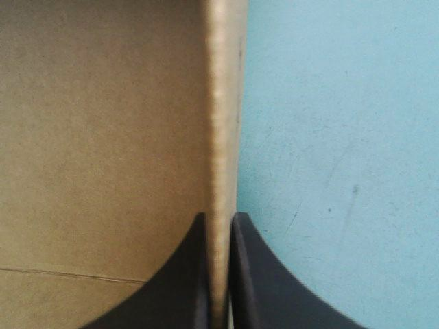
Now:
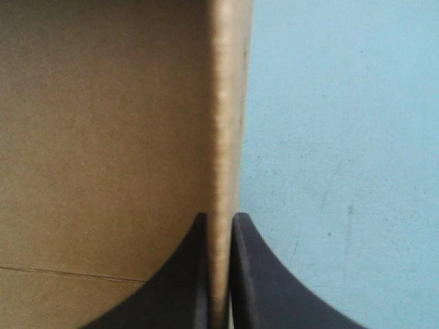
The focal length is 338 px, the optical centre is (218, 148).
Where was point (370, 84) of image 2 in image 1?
[399, 63]
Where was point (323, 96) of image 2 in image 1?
[346, 72]
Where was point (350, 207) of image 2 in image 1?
[355, 186]
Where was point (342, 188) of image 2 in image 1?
[350, 167]
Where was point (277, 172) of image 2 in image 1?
[286, 144]
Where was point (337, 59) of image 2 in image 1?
[367, 35]
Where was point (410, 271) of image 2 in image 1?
[409, 257]
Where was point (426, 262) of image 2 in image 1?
[428, 251]
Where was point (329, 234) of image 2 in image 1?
[330, 210]
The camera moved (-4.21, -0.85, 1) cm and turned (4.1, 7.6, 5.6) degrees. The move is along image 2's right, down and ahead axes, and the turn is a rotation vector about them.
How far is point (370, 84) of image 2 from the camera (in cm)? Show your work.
Same point in image 1: (399, 63)
Lens distortion: small
Without the rotation = (399, 63) rotated by (-4.1, -7.6, -5.6) degrees = (335, 79)
Disparity in x = 335 − 370 = -35 px
Pixels from centre = 335 − 218 = 117 px
Depth = (focal length × move right − pixels from centre × move ahead) ÷ disparity = (338 × (-4.21) − 117 × 1) ÷ (-35) = (-1422.98 − 117) ÷ (-35) = -1539.98 ÷ (-35) = 44.0 cm
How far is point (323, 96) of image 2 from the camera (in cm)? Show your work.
Same point in image 1: (346, 72)
Lens distortion: small
Without the rotation = (346, 72) rotated by (-4.1, -7.6, -5.6) degrees = (289, 90)
Disparity in x = 289 − 323 = -34 px
Pixels from centre = 289 − 218 = 71 px
Depth = (focal length × move right − pixels from centre × move ahead) ÷ disparity = (338 × (-4.21) − 71 × 1) ÷ (-34) = (-1422.98 − 71) ÷ (-34) = -1493.98 ÷ (-34) = 43.9 cm
